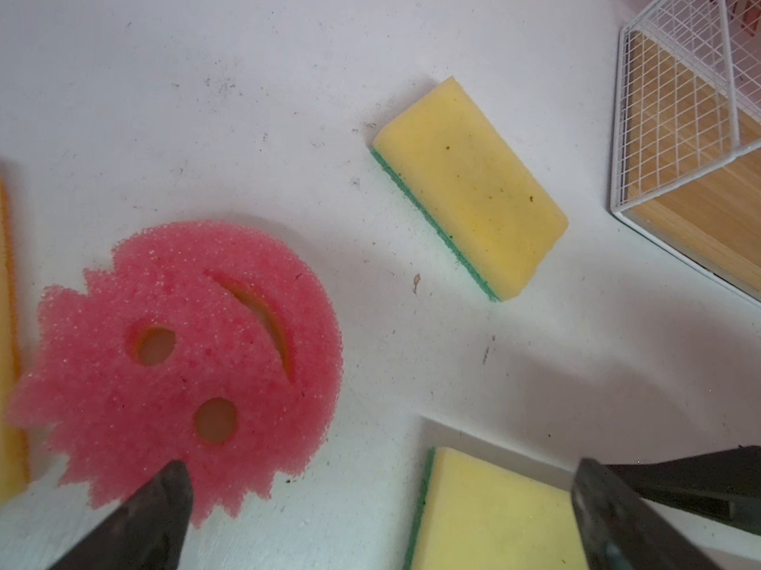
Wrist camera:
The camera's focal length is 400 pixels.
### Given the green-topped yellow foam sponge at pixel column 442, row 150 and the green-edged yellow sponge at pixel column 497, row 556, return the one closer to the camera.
Looks like the green-edged yellow sponge.

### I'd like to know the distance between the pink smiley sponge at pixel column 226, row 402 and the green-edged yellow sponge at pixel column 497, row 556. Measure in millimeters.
My estimate is 137 mm.

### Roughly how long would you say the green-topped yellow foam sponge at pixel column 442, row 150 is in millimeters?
About 113 mm.

